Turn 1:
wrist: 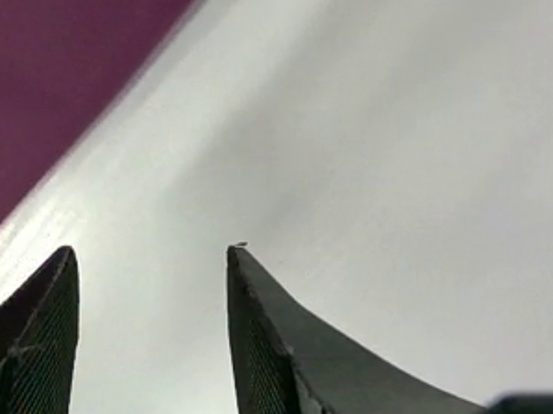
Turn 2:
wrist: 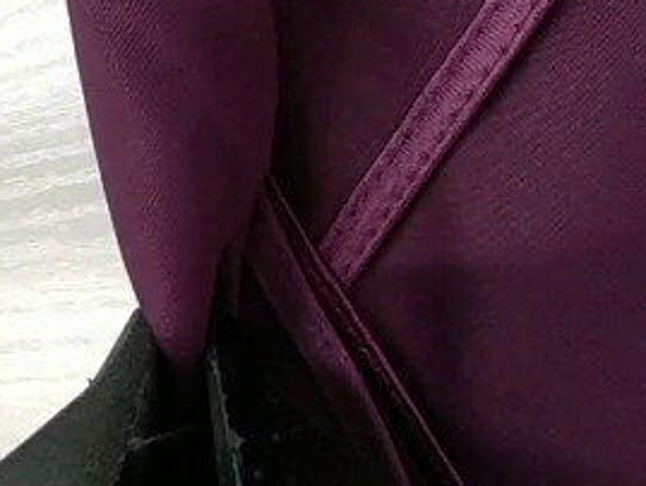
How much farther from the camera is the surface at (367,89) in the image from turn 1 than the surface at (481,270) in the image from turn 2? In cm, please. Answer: 8 cm
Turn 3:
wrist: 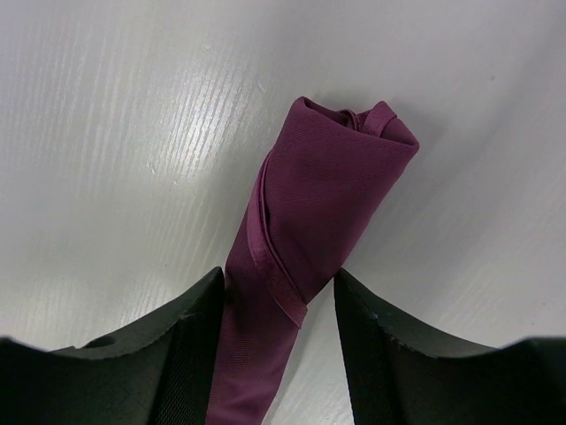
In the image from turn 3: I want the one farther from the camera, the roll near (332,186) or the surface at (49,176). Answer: the surface at (49,176)
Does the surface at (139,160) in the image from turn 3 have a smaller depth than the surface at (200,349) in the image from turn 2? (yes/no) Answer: no
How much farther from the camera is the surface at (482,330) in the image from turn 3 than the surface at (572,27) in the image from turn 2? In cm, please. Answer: 3 cm
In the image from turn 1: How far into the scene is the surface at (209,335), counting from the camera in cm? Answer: 23 cm
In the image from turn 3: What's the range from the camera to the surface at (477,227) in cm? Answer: 14 cm
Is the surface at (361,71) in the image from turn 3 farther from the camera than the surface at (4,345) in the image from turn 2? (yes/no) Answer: no
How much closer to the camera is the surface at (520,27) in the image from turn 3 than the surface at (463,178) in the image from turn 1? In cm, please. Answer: 11 cm
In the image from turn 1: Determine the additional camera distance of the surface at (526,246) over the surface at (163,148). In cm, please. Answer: 3 cm
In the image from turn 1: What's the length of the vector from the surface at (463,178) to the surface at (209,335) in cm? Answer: 9 cm
